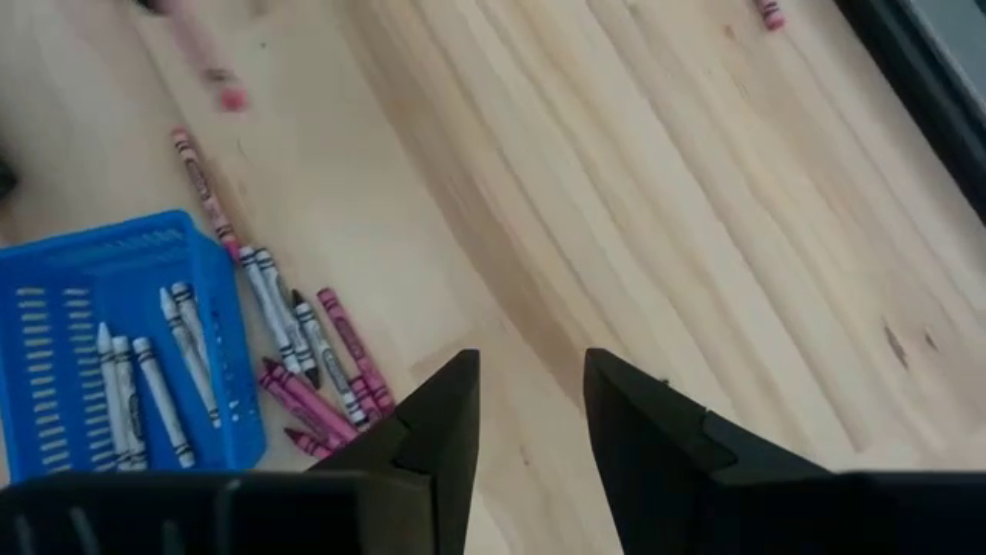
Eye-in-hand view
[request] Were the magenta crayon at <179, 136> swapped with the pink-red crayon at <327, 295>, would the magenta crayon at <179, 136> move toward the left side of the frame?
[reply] no
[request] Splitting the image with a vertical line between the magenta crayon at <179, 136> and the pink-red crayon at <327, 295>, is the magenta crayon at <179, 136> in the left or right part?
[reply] left
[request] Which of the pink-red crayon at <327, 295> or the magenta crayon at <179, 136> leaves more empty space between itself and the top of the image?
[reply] the pink-red crayon
